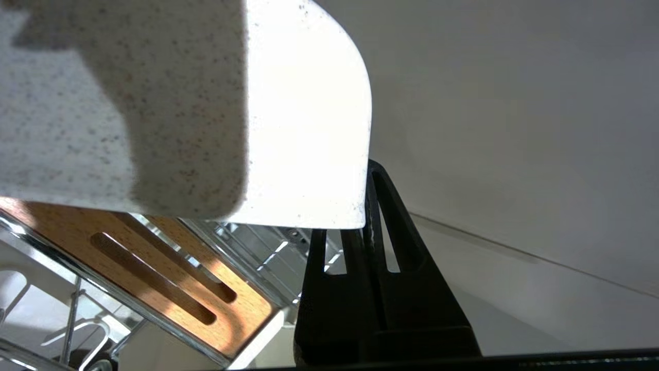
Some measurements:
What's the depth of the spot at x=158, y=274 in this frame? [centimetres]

The spot at x=158, y=274 sits about 20.0cm away.

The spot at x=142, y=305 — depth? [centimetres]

Close to 19.6cm.

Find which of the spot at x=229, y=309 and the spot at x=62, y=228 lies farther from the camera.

It would be the spot at x=229, y=309.

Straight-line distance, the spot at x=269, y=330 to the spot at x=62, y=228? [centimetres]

The distance is about 13.8cm.

